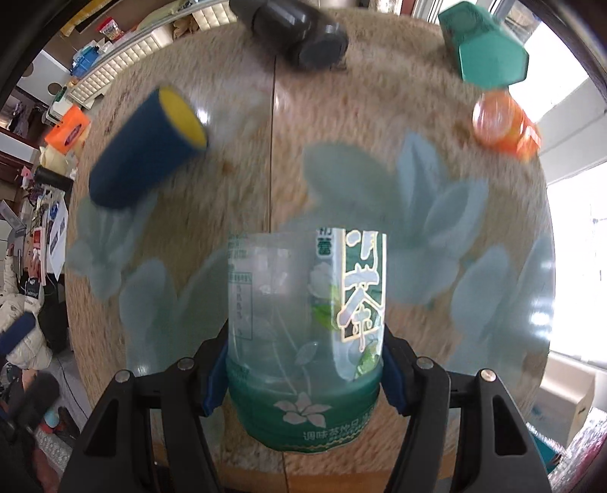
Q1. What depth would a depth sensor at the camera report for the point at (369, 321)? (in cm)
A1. 6.9

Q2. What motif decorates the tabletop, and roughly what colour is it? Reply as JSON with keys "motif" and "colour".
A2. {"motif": "flowers", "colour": "pale blue-grey"}

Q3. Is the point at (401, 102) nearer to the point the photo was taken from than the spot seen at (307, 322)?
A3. no

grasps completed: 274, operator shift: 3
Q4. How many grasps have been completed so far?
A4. 274 grasps

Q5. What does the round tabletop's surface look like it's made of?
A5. Stone or a stone-look material

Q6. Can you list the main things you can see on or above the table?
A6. Clear-and-green bottle, dark blue cylinder, black cylindrical object, teal-green object, orange object, gripper jaws

